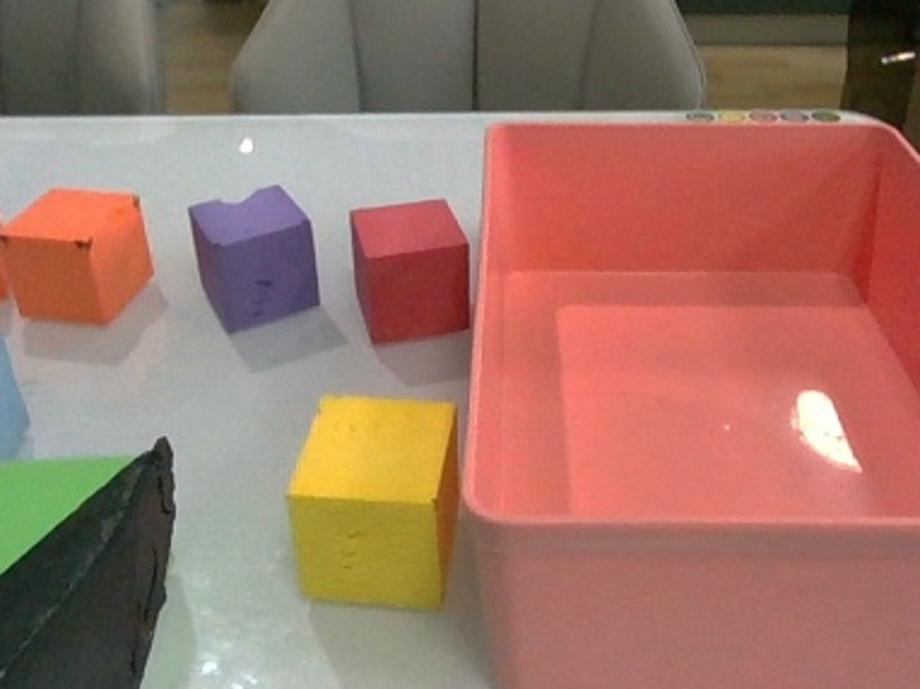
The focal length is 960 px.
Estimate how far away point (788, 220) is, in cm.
60.5
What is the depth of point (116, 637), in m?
0.086
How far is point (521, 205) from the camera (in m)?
0.612
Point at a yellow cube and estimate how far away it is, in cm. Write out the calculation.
Position in the image: (376, 499)
Opposite edges: (364, 606), (380, 397)
Size in pixels = √((380 - 364)² + (606 - 397)²) = 210 px
Real size ≈ 8.7 cm
Distance = focal length × real size / size in pixels = 960 × 8.7 / 210 = 39.8 cm
